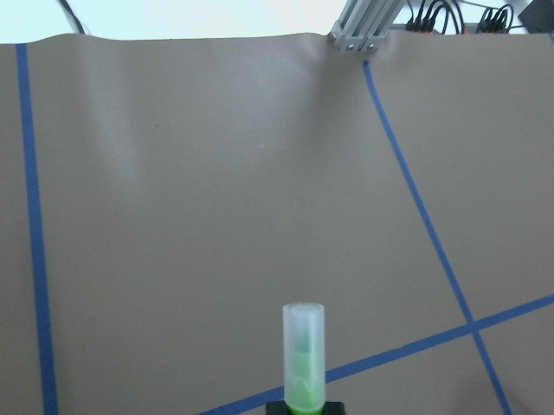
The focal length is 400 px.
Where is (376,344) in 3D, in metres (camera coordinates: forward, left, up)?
(0.397, -0.099, -0.134)

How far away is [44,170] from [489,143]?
0.539 m

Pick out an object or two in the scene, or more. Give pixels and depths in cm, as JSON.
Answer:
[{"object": "cap", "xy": [305, 345], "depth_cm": 15.2}]

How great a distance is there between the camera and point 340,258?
1.387ft

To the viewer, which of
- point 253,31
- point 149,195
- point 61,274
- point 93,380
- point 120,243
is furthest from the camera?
point 253,31

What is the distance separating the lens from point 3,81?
400 millimetres

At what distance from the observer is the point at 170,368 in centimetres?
34.2

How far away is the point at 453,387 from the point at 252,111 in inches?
14.24

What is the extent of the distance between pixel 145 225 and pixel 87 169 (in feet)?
0.262

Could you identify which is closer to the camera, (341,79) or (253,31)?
(341,79)

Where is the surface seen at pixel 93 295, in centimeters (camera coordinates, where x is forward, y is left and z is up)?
(34.8, 15.9, -7.5)

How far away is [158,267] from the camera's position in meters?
0.371

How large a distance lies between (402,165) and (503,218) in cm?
14.5

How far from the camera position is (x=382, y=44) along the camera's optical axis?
22.11 inches

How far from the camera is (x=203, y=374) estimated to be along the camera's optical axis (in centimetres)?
34.6

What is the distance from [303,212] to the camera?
0.432 m

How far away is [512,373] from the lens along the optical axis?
0.424m

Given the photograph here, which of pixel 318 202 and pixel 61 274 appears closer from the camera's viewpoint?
pixel 61 274
